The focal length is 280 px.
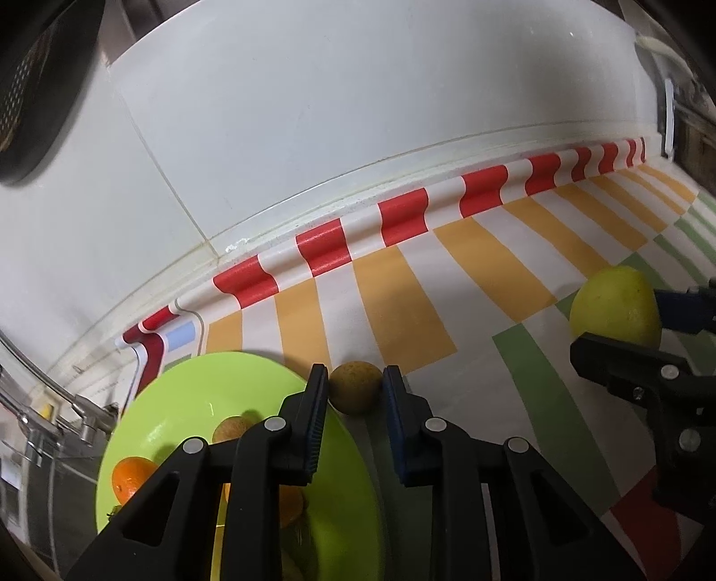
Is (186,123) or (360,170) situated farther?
(360,170)

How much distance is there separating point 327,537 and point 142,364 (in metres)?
0.27

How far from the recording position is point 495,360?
127 millimetres

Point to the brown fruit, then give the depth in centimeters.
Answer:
[356,388], 12.1 centimeters

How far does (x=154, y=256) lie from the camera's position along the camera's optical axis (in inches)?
7.69

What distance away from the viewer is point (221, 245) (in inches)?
8.24

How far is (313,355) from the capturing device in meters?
0.17

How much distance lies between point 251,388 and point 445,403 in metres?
0.11

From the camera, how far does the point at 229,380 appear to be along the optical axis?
6.07 inches

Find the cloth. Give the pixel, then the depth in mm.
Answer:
(403, 313), 168 mm

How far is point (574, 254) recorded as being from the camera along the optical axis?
14.9 cm

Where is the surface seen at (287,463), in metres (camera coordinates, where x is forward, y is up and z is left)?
(0.067, -0.045, 0.019)

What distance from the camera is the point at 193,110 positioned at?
0.430 ft

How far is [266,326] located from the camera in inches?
7.93

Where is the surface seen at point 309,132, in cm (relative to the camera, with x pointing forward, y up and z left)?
(16.7, 12.3, 3.2)

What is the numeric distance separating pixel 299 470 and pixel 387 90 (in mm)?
224

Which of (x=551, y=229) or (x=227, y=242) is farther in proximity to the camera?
(x=227, y=242)

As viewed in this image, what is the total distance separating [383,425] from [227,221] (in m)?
0.19

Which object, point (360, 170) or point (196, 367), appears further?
point (360, 170)
